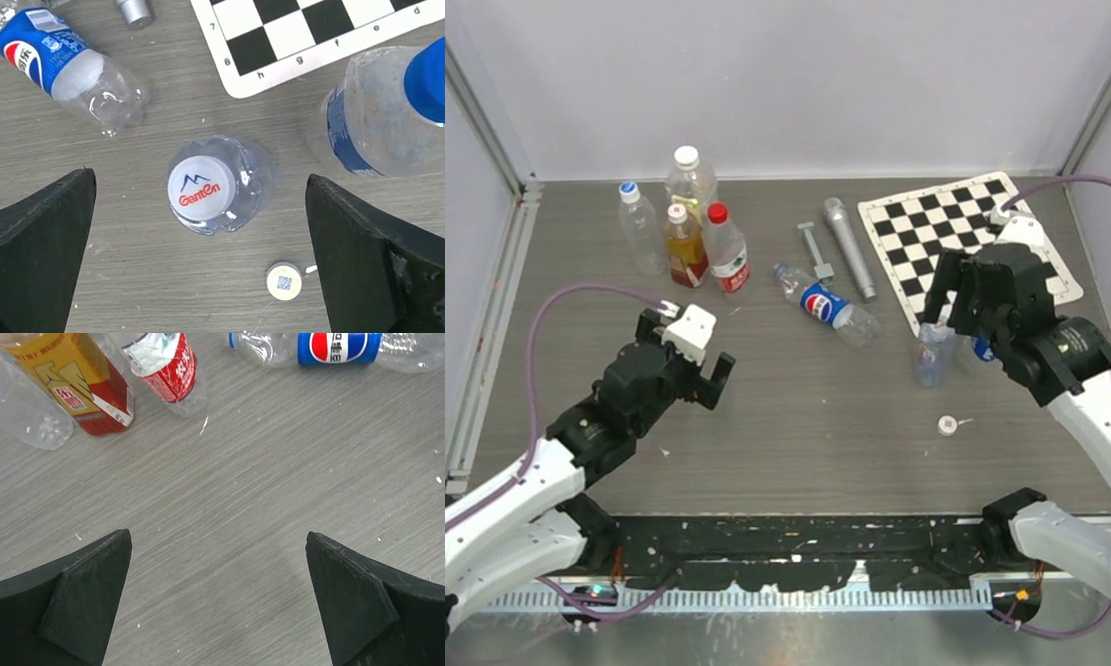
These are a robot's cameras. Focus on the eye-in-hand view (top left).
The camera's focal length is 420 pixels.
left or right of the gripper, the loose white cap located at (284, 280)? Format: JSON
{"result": "right"}
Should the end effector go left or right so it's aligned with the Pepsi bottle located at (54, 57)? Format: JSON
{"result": "left"}
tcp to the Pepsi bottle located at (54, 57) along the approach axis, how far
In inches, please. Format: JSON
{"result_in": 7.7}
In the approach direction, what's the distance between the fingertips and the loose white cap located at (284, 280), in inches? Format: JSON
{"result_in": 1.9}
